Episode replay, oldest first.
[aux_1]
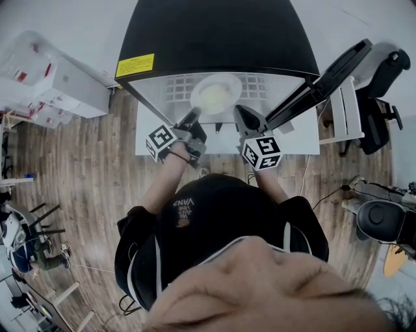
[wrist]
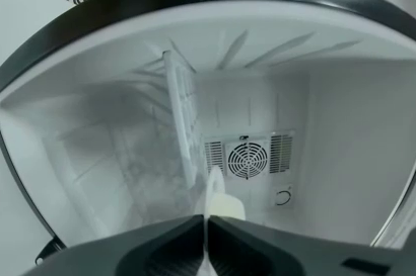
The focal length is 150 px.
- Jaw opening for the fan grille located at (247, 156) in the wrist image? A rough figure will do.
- About 83 millimetres, judging by the image.
